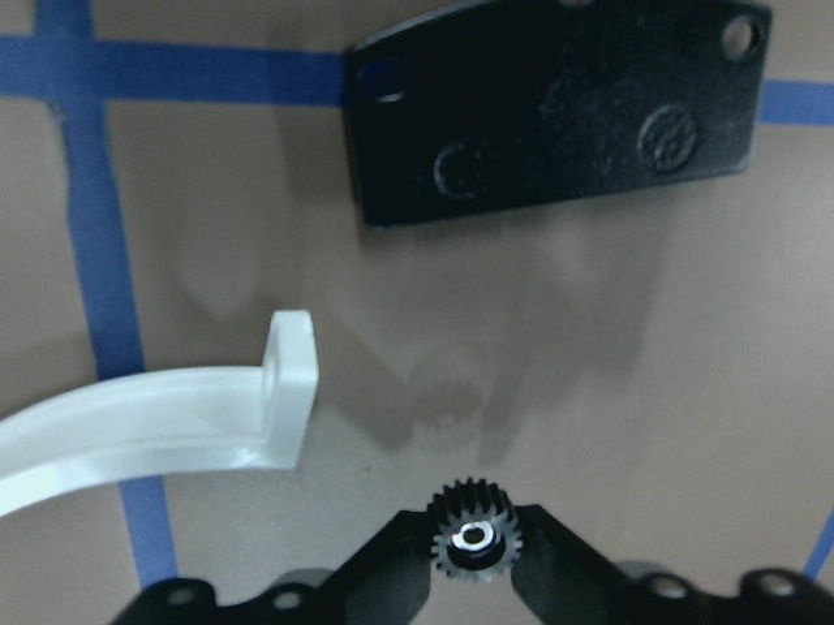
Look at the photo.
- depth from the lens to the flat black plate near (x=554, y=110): 0.12 metres.
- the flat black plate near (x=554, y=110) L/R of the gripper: Right.
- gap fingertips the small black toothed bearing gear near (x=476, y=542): 0.02 metres.
